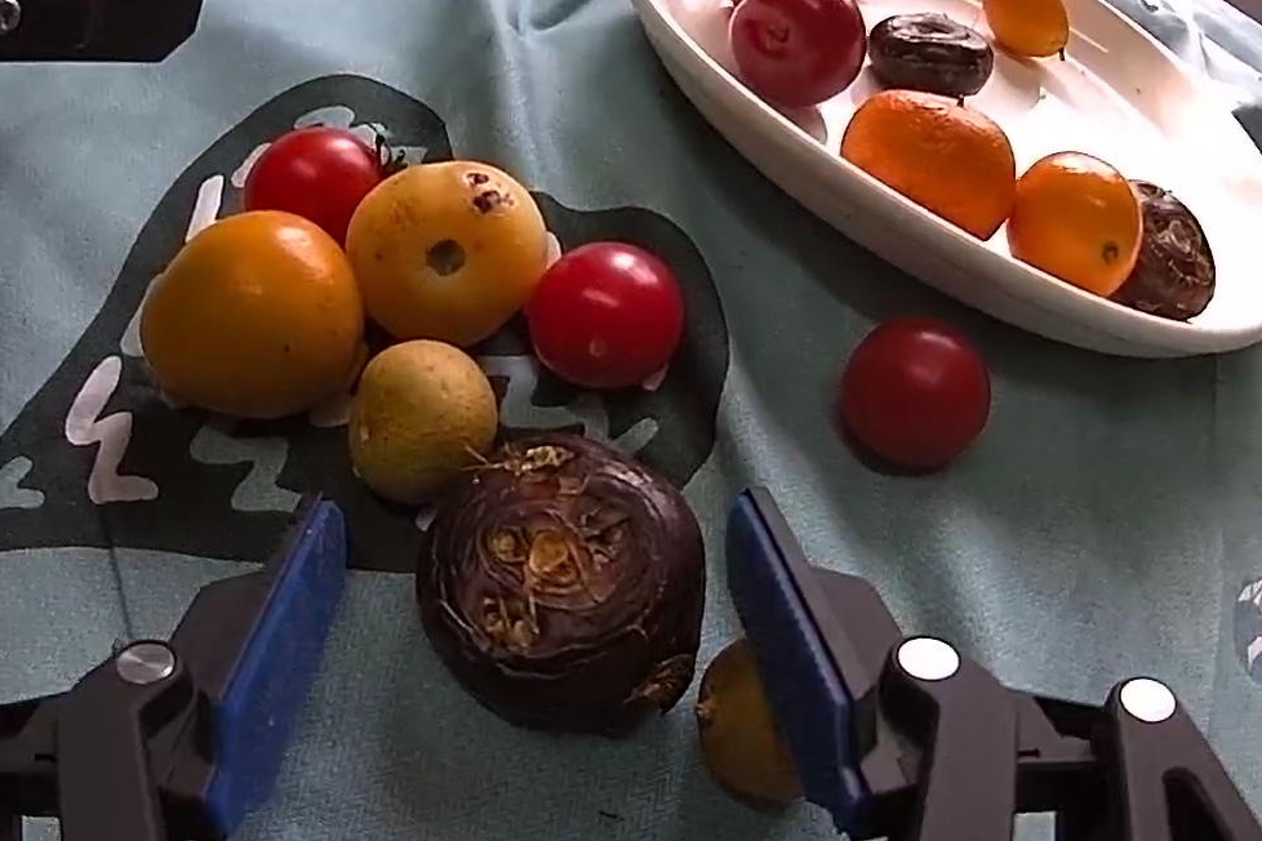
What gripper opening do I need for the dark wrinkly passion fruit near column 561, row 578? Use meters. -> My estimate is 0.043 m.
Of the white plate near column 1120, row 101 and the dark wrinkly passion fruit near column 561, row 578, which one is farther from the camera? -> Looks like the white plate.
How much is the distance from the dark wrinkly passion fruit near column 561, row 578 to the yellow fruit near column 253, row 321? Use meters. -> About 0.065 m, straight-line.
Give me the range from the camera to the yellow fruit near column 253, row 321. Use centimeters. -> Somewhere near 12.7 cm.
